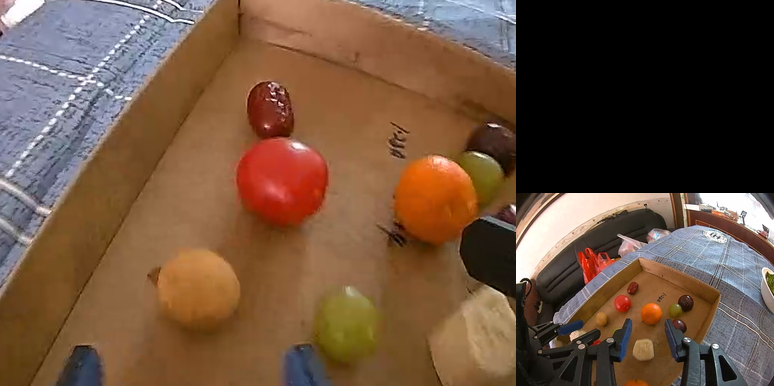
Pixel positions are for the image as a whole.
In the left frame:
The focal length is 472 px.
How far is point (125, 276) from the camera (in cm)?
17.3
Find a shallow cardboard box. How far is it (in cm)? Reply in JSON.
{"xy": [138, 100], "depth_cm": 17.3}
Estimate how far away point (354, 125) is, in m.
0.213
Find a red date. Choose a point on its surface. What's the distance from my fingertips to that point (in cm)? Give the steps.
Where the fingertips would meet: pixel (191, 357), depth: about 13.1 cm
Red date: pixel (269, 109), depth: about 19.7 cm
Forward = object depth - fingertip depth = 19.7 - 13.1 = 6.6 cm
Right of the fingertips: about 3.4 cm
Down from the fingertips: about -8.9 cm
Total distance = sqrt(forward^2 + right^2 + down^2) = sqrt(6.6^2 + 3.4^2 + (-8.9)^2) = 11.6 cm
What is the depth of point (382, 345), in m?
0.159
